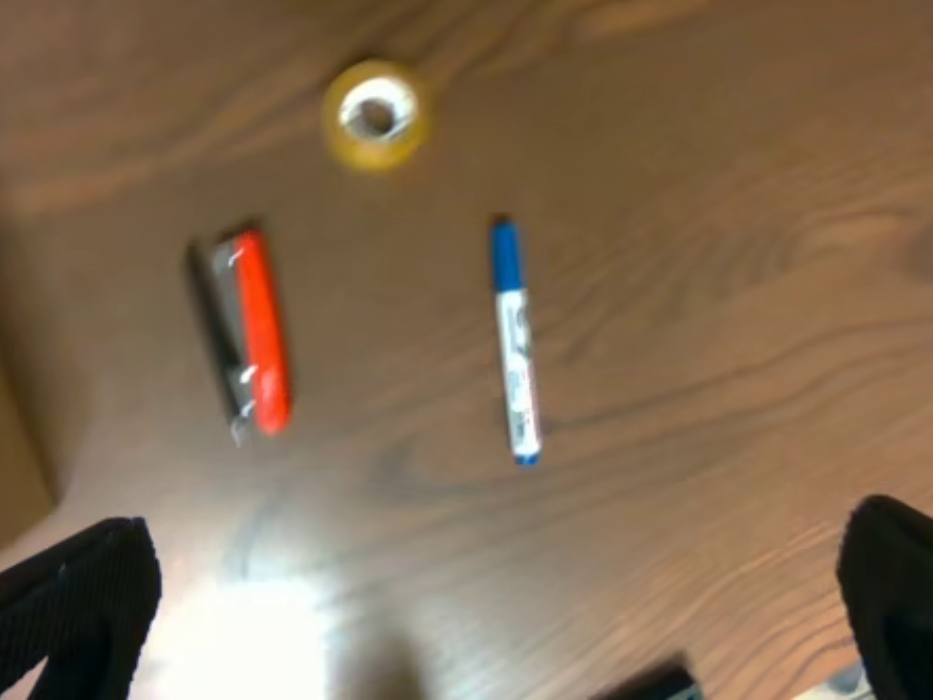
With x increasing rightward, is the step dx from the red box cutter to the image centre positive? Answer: yes
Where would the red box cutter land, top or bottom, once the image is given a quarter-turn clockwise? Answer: top
